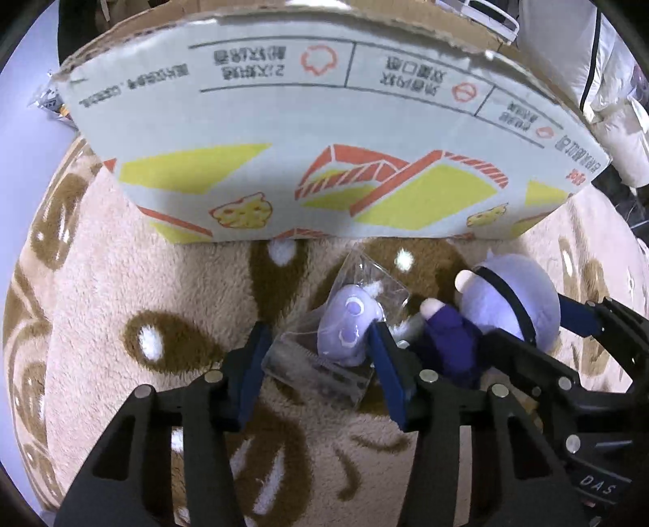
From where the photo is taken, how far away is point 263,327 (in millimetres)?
109

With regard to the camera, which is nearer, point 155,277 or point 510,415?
point 510,415

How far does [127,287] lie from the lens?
0.357 ft

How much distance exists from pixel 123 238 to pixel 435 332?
0.590 ft

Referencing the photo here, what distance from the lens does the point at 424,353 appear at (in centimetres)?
11.1

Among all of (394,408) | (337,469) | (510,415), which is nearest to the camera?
(510,415)

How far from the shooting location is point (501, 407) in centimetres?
5.4

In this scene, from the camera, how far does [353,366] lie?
0.12 meters

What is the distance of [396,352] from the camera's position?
92 millimetres

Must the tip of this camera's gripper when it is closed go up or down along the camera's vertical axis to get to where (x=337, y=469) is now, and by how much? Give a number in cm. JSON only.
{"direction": "down", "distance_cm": 8.3}

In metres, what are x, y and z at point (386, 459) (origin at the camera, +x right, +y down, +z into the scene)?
(0.039, 0.116, 0.112)

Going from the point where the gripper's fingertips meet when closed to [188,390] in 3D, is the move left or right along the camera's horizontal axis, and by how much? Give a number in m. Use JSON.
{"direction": "left", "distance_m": 0.043}

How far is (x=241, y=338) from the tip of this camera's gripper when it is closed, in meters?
0.04

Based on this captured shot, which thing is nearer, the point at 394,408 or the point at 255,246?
the point at 394,408

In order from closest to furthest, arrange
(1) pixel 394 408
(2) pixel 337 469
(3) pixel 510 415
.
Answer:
(3) pixel 510 415
(1) pixel 394 408
(2) pixel 337 469

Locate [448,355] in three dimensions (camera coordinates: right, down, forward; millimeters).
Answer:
(60, 43, 101)

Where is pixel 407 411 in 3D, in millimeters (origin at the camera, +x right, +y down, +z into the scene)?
(27, 46, 65)

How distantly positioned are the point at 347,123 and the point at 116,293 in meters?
0.14

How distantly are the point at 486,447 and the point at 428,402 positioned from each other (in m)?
0.03

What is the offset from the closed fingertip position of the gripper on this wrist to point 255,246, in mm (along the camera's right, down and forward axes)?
(-34, -44, -4)

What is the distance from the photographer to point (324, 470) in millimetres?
107

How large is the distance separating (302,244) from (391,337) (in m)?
0.07

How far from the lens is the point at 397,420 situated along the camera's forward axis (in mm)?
69

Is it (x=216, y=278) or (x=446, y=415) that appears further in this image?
(x=216, y=278)

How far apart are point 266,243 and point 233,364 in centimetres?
6.6

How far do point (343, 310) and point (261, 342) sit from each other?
0.04 metres

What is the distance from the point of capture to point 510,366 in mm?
80
